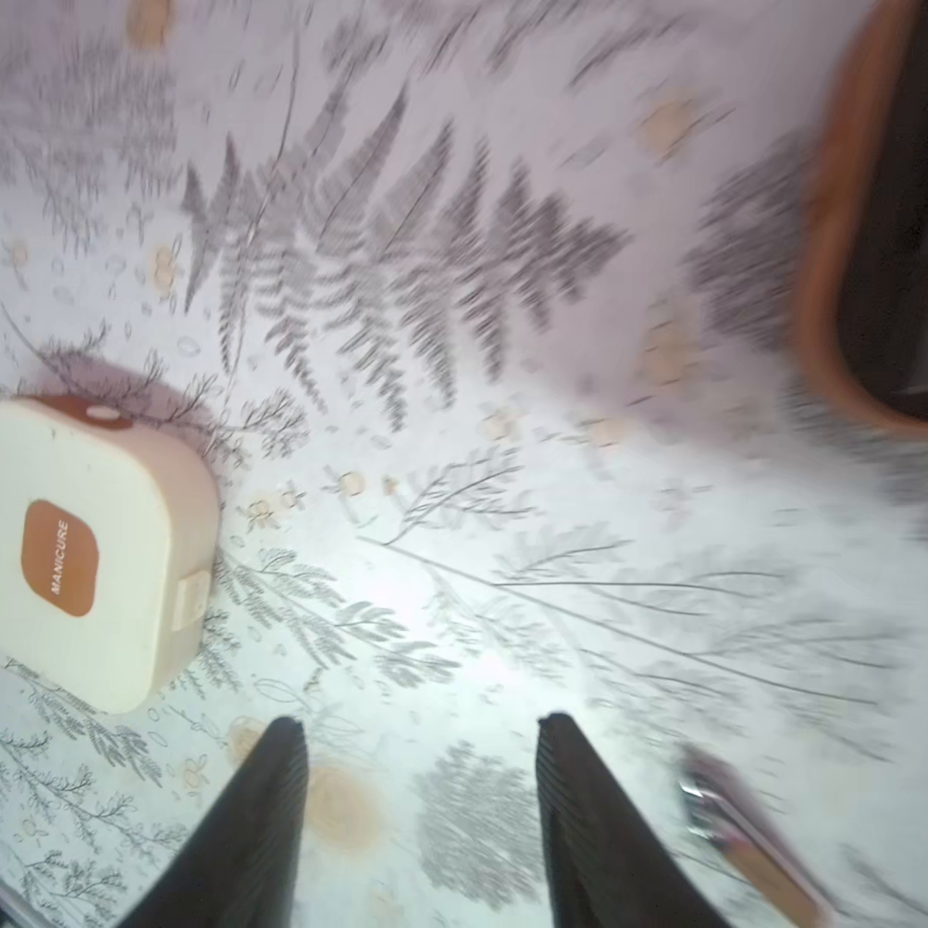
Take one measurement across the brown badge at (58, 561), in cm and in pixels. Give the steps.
True size ≈ 3.9 cm
Endpoints: (54, 604), (65, 510)
Apparent size = √((65 − 54)² + (604 − 510)²) = 95 px
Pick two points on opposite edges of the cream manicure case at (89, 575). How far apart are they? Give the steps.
True size ≈ 11.5 cm
Endpoints: (86, 701), (95, 405)
Apparent size = √((95 − 86)² + (701 − 405)²) = 296 px
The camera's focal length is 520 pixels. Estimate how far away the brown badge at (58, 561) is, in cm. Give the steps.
Depth = focal length × true size / apparent size = 520 × 3.9 / 95 = 21.3 cm
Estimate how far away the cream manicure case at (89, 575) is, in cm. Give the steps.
Depth = focal length × true size / apparent size = 520 × 11.5 / 296 = 20.2 cm
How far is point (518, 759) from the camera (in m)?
0.187
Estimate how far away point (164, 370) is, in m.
0.214
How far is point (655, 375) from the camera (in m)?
0.156
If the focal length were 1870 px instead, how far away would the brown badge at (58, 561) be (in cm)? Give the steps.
Depth = focal length × true size / apparent size = 1870 × 3.9 / 95 = 76.8 cm
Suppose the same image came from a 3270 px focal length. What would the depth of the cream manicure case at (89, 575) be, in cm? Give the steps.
Depth = focal length × true size / apparent size = 3270 × 11.5 / 296 = 127.0 cm
